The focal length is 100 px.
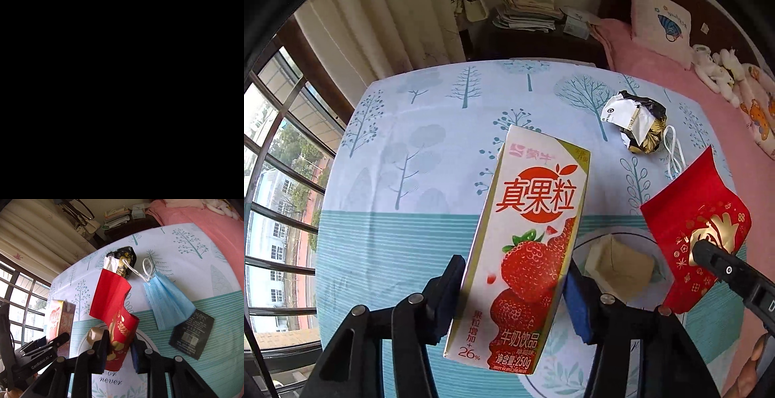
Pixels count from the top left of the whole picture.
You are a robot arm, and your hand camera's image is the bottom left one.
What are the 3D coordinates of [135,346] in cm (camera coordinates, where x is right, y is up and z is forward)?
(1.2, -4.3, 8.3)

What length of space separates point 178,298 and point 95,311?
0.421 ft

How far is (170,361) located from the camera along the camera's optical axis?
64 millimetres

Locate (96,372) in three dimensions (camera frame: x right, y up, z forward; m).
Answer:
(-0.019, -0.056, 0.059)

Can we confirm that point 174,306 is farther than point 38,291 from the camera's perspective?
No

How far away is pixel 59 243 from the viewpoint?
1.581ft

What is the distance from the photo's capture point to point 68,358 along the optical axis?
17.1 centimetres

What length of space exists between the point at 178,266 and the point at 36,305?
32.59 inches

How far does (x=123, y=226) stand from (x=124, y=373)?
0.89m

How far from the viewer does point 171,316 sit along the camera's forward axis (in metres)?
0.14

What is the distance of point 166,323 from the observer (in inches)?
5.89

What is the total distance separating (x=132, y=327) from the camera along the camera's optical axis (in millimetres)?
85

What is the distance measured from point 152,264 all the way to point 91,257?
0.734 feet

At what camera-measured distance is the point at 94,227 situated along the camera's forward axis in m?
0.67

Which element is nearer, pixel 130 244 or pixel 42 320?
pixel 130 244

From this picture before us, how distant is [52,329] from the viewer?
0.16 meters

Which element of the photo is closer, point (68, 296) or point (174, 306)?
point (174, 306)
